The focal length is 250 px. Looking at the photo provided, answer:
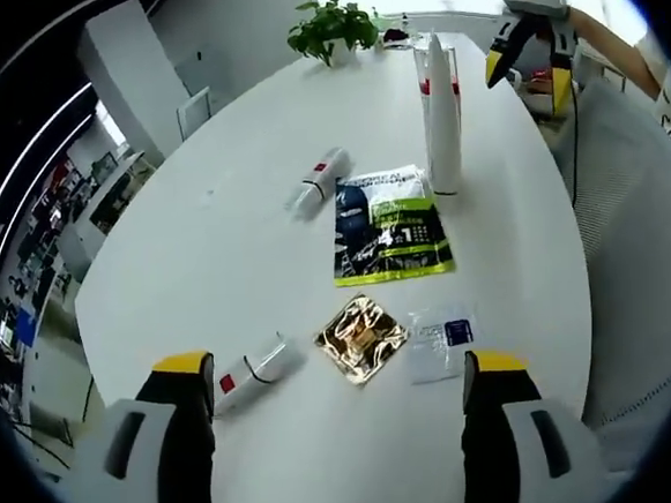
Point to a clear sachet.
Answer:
(440,339)

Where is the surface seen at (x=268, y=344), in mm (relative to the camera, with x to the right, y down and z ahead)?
(-59, 83, 201)

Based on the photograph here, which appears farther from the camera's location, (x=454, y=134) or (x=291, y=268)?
(x=291, y=268)

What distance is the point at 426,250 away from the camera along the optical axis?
226 millimetres

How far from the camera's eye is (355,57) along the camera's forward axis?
79.4cm

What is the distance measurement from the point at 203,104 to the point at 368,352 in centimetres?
144.5

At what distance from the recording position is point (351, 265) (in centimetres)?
24.4

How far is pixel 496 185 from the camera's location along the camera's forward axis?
0.806ft

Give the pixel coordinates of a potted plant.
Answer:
(333, 25)

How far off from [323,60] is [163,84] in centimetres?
231.8

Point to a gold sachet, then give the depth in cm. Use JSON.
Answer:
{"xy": [360, 337], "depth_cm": 20.0}

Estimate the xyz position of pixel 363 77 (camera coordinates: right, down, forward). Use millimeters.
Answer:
(85, -529, 606)

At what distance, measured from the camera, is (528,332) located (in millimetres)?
151

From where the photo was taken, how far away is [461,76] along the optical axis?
46.9 cm

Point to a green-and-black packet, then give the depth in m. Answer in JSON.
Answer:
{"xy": [387, 224], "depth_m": 0.255}

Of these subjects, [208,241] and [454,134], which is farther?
[208,241]

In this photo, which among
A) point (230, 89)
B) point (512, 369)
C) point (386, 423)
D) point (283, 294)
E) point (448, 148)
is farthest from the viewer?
point (230, 89)

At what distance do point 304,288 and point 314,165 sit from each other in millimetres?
213

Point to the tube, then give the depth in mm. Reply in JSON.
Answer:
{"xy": [440, 129], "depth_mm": 163}

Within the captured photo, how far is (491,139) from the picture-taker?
11.60 inches

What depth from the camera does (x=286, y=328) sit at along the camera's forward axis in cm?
22.5

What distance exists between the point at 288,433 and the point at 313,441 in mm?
24
